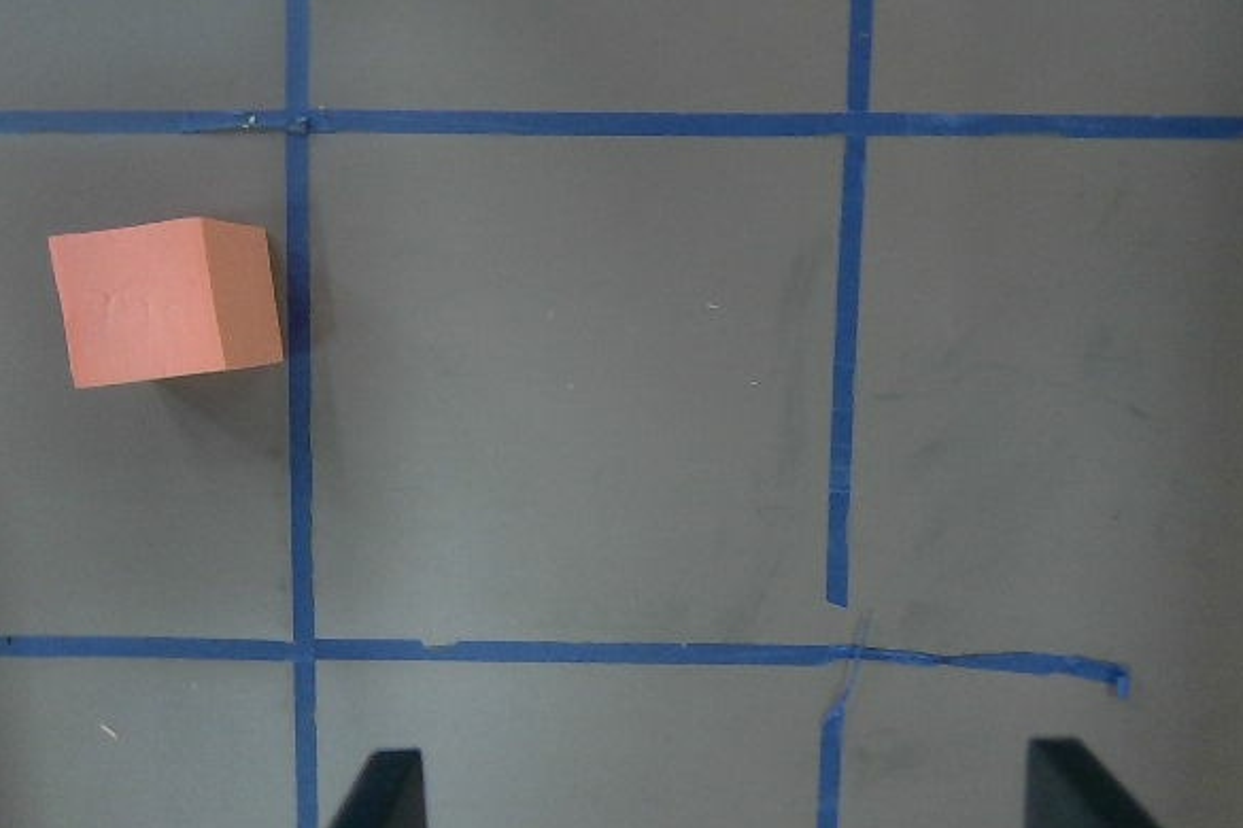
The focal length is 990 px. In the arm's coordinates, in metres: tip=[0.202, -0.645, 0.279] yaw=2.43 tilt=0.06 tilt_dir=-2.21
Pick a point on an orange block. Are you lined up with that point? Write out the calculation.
Orange block: pixel (162, 300)
Going straight down, the gripper lands at: (681, 509)
Offset right in the picture ≈ -0.197 m
Offset up in the picture ≈ 0.095 m
Picture right, in the arm's axes = (cos(yaw), sin(yaw)) = (cos(2.43), sin(2.43)) = (-0.757, 0.653)
Picture up, in the arm's axes = (-sin(yaw), cos(yaw)) = (-0.653, -0.757)
Move = offset right × picture right + offset up × picture up = -0.197 × (-0.757, 0.653) + 0.095 × (-0.653, -0.757) = (0.087, -0.201) m
Target = tip + move = (0.202, -0.645) + (0.087, -0.201) = (0.289, -0.846) m
Length of the move = √(0.087² + (-0.201)²) = 0.219 m
Lined up (within 0.02 m)? 0.219 ≥ 0.02, so no
